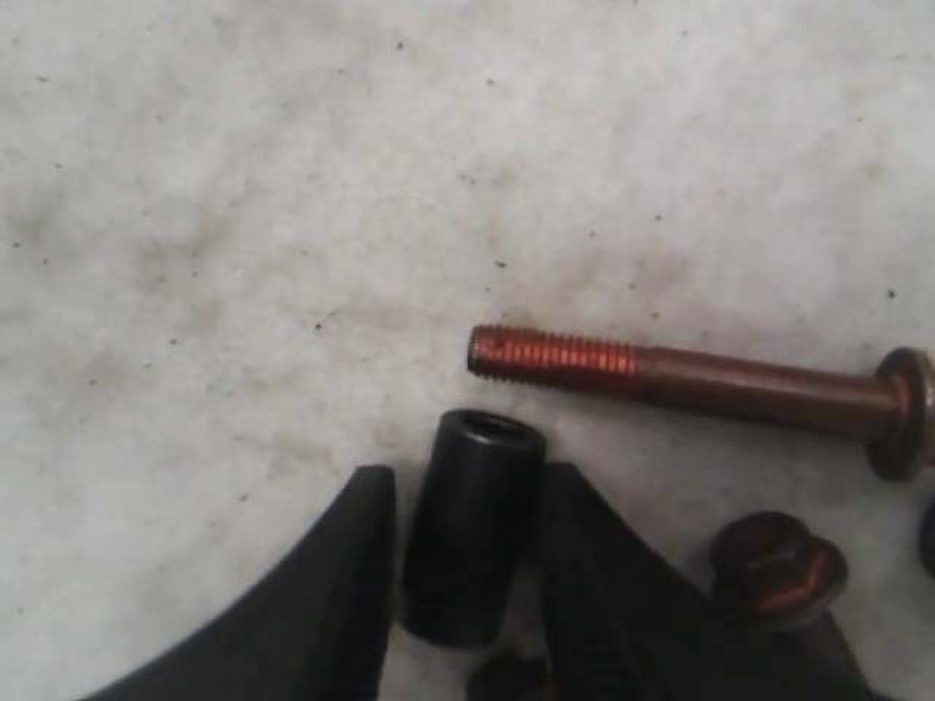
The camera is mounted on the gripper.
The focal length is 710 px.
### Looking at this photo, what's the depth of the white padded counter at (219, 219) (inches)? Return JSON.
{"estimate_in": 4.9}

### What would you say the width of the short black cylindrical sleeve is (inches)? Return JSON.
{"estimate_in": 0.7}

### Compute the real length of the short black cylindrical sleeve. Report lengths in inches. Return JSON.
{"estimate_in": 1.4}

